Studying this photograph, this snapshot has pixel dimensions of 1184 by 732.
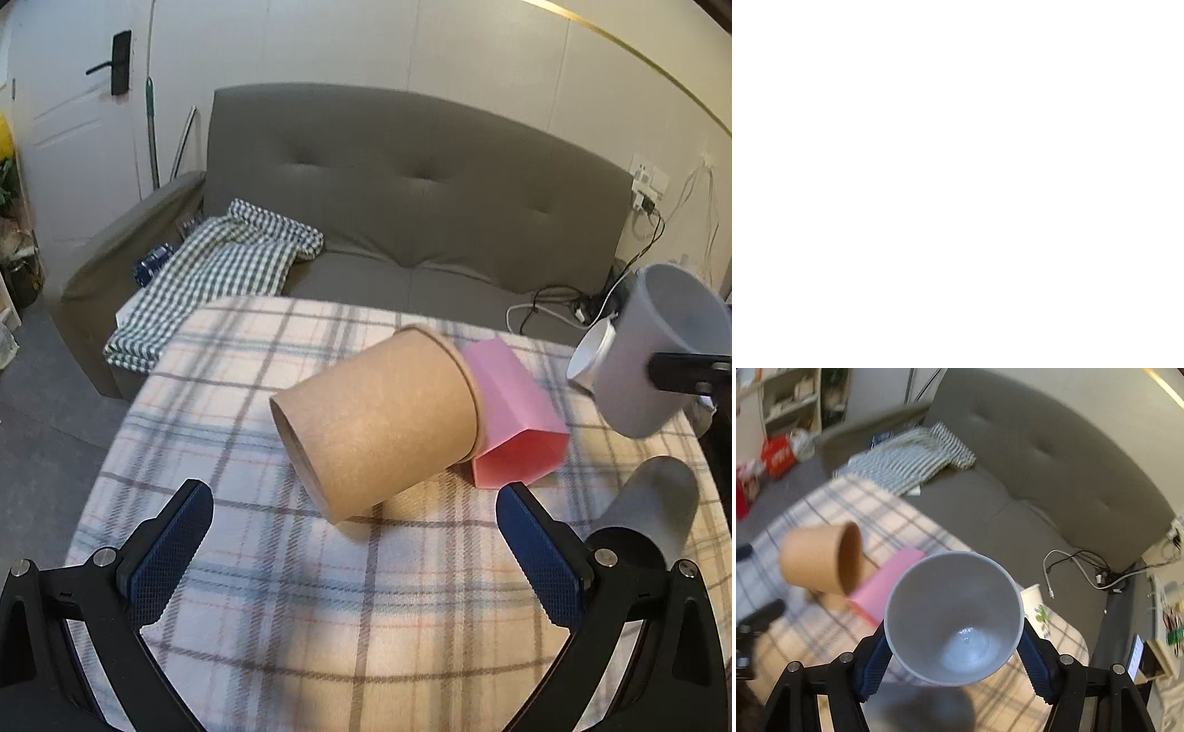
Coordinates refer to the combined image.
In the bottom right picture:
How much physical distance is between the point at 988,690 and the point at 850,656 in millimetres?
199

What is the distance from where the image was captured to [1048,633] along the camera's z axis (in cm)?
20.2

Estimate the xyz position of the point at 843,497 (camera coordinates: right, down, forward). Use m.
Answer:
(-0.201, -0.096, 0.293)

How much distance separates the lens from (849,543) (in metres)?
0.21

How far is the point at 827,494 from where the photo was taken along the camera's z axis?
287 mm

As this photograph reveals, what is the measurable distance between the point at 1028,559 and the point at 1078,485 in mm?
346

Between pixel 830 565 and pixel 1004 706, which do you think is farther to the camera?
pixel 1004 706

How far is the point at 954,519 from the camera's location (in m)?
0.61

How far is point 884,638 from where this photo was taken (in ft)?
0.27

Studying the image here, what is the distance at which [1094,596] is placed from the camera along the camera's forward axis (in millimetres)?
615

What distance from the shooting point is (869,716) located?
0.328ft

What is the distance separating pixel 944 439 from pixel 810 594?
79.2 centimetres

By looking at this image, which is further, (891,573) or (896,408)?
(896,408)

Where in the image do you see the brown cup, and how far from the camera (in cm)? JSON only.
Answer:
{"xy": [826, 558], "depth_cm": 15.5}

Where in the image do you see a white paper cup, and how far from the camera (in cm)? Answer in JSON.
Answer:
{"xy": [1035, 605], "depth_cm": 20.7}

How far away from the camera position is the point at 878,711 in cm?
10.7

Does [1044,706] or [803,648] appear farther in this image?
[1044,706]

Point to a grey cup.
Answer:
(954, 617)

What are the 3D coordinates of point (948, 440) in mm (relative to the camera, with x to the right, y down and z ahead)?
(-47, -475, 763)

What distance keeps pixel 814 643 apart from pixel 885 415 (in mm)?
867
